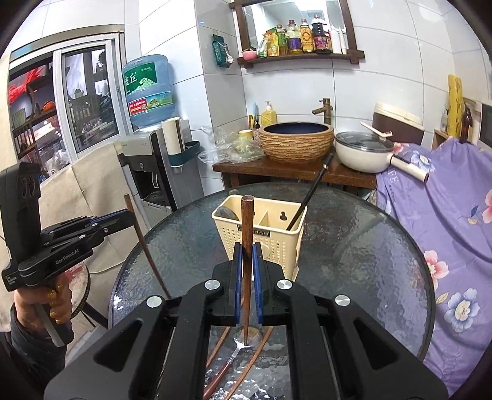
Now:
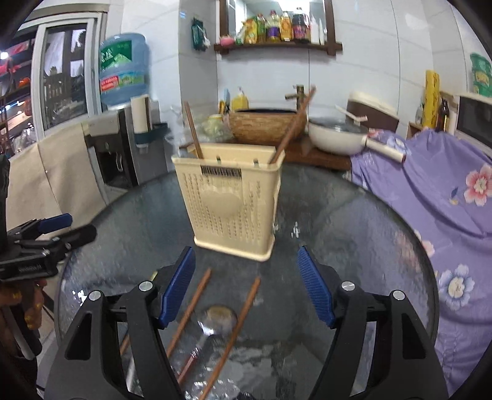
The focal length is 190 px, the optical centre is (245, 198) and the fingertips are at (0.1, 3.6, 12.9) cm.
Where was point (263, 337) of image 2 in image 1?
[282, 349]
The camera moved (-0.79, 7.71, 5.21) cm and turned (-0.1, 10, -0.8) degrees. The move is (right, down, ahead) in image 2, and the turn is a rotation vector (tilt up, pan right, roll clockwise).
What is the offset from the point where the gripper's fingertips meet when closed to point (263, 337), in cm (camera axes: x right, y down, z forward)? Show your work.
Match in image 1: (282, 349)
Lens distortion: too large to triangulate
Estimated depth ≈ 17.9 cm
Right of the camera ≈ 2.1 cm
Down from the camera ≈ 16.3 cm
From the fingertips = (right, down, depth) − fingertips = (2.1, 16.3, 17.9) − (0.1, 3.6, 12.9) = (2.0, 12.7, 5.0) cm
If I closed now, would that point be between the fingertips? no
